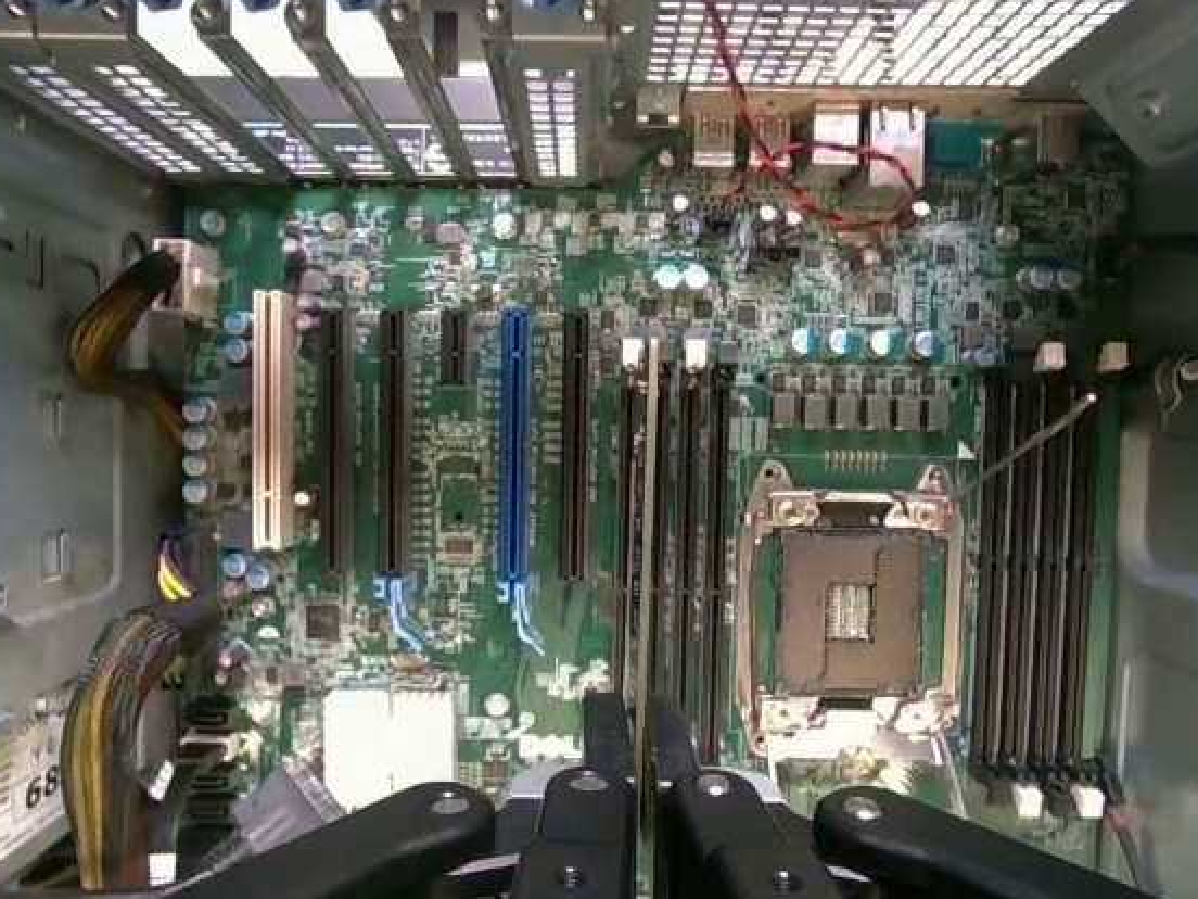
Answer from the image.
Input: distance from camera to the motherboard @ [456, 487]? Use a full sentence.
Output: The depth of the motherboard @ [456, 487] is 29.2 cm.
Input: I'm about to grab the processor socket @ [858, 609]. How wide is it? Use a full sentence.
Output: The processor socket @ [858, 609] has a width of 7.7 cm.
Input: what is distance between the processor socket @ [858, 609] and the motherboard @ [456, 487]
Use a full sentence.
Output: From the processor socket @ [858, 609] to the motherboard @ [456, 487] it is 14.3 cm.
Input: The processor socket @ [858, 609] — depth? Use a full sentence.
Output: The processor socket @ [858, 609] has a depth from the camera of 29.2 cm.
